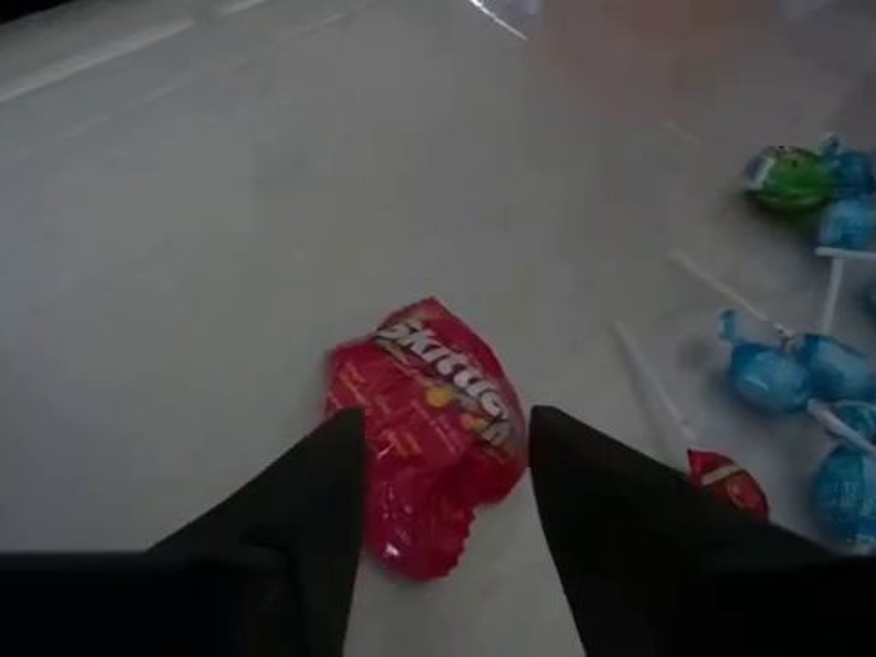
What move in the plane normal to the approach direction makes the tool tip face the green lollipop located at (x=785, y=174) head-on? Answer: right by 5.9 in / up by 1.4 in
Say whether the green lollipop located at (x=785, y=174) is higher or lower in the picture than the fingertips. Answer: higher
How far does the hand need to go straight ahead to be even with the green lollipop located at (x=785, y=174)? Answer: 6.2 in
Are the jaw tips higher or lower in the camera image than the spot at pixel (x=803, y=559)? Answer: higher
